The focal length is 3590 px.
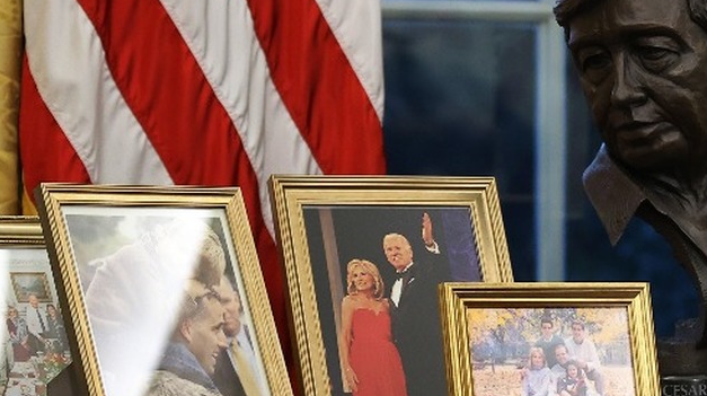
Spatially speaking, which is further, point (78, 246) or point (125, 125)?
point (125, 125)

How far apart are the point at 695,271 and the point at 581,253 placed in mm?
1989

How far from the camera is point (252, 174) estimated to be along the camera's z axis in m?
5.49

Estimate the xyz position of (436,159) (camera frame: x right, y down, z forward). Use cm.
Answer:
(14, -7, 622)

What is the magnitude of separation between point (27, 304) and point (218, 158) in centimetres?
127

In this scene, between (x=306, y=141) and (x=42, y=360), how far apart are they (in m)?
1.48

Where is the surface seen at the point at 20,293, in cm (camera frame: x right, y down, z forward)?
(-39, 11, 420)

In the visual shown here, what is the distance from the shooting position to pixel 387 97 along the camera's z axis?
6210mm

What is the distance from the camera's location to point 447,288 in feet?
12.7

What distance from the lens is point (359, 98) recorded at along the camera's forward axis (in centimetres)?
561

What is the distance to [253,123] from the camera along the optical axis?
551 cm

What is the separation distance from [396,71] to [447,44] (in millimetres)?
104

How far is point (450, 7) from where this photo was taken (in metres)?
6.22

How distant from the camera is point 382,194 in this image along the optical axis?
4282 mm

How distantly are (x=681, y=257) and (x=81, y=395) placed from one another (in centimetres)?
99

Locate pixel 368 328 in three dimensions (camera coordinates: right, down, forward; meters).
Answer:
(0.02, 0.15, 4.12)

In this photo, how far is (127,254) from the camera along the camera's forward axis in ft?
12.5

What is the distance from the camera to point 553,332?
13.1ft

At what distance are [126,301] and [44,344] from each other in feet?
1.42

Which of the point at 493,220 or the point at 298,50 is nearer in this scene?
the point at 493,220

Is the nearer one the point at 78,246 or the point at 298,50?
the point at 78,246
